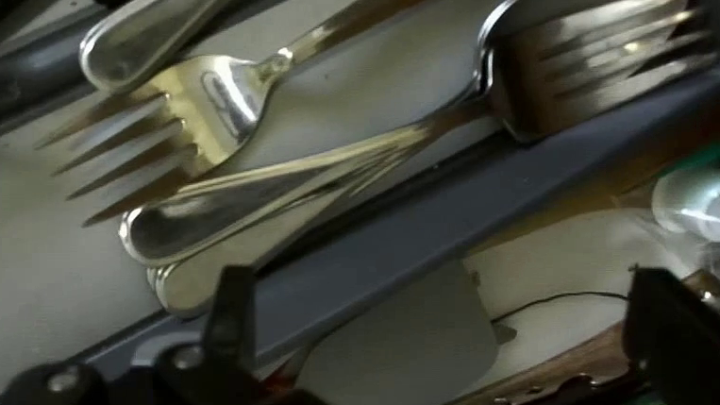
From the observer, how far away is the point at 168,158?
248mm

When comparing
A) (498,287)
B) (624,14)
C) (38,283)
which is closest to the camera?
(38,283)

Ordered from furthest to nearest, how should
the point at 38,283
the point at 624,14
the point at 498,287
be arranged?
the point at 498,287
the point at 624,14
the point at 38,283

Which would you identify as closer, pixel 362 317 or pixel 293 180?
pixel 293 180

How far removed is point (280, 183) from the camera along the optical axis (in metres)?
0.26

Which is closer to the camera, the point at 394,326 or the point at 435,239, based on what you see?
the point at 435,239

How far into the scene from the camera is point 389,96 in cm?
27.2

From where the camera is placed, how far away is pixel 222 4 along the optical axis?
0.24m

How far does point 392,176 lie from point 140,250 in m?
0.10

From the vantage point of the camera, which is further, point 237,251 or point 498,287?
point 498,287

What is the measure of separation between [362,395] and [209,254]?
8.7 centimetres

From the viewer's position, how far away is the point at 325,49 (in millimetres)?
254

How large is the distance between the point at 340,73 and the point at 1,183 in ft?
0.42

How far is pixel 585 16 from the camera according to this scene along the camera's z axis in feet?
0.88

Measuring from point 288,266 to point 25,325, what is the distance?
0.10 metres

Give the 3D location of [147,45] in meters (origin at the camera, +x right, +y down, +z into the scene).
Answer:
(-0.073, -0.054, 0.233)

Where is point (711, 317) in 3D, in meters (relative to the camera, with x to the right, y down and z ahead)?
(0.066, 0.022, 0.136)

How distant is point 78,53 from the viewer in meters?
0.23

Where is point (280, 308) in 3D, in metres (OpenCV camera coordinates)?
(-0.029, 0.038, 0.246)

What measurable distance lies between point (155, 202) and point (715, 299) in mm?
245

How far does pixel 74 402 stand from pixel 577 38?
0.23 meters

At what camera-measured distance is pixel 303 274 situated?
0.26 m

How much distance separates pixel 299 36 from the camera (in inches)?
10.26
